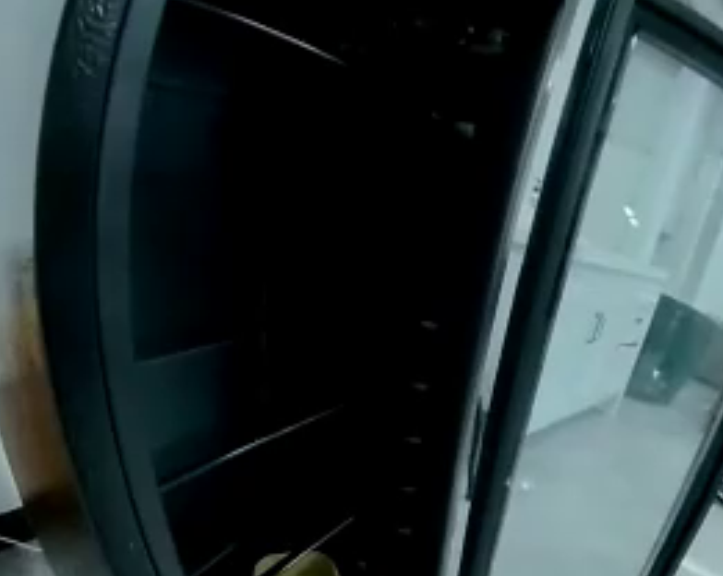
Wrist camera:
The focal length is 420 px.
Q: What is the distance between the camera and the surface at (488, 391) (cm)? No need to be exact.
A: ~42 centimetres
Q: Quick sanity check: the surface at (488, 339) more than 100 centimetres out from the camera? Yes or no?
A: No
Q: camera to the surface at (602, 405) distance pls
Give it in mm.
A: ~442 millimetres
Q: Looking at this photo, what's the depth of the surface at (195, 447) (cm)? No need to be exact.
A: ~53 centimetres
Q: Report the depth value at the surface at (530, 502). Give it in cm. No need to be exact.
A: ~49 centimetres
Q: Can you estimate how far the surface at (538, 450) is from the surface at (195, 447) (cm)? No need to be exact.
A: ~43 centimetres
